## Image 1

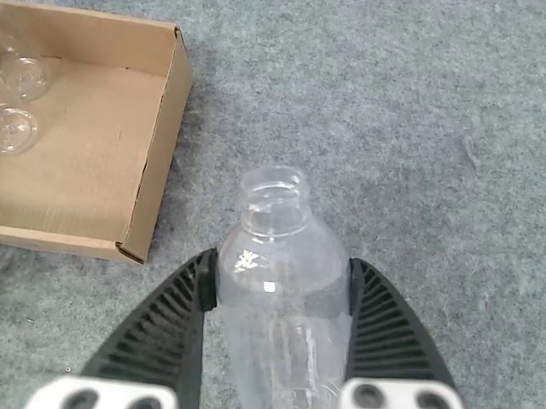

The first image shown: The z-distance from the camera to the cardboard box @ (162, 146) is 260 mm.
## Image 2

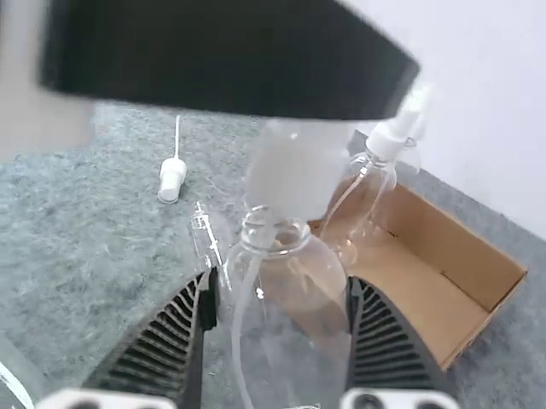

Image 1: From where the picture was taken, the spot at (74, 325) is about 246 mm away.
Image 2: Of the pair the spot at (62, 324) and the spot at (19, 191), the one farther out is the spot at (19, 191).
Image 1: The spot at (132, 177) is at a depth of 281 mm.
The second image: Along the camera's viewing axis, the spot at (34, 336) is 228 mm out.
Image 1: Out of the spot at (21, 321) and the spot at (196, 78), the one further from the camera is the spot at (196, 78).
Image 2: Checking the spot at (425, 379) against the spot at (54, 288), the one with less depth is the spot at (425, 379).
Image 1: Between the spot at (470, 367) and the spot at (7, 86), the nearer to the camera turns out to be the spot at (470, 367).
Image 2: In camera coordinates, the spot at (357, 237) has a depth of 356 mm.
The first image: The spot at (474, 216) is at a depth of 288 mm.
